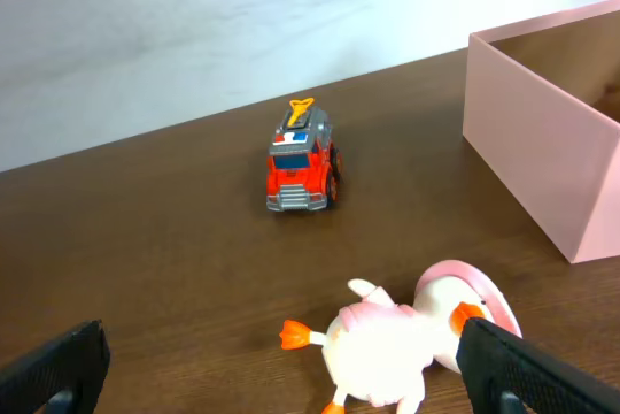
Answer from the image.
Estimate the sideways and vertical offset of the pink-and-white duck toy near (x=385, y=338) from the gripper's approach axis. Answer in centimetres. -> To line the gripper up with the pink-and-white duck toy near (x=385, y=338) in its own frame, it should move 5.2 cm right and 7.3 cm down.
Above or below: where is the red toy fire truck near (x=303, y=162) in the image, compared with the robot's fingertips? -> In the image, the red toy fire truck near (x=303, y=162) is above the robot's fingertips.
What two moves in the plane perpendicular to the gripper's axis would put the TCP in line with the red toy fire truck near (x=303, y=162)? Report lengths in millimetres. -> The alignment correction needed for the red toy fire truck near (x=303, y=162) in the gripper's frame is 16 mm right and 35 mm down.
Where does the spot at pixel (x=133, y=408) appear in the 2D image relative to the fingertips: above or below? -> The spot at pixel (x=133, y=408) appears below the fingertips in the 2D image.
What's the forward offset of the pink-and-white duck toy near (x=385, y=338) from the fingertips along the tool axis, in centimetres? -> It's 7.2 cm.
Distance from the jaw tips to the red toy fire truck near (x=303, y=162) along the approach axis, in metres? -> I'd say 0.237 m.
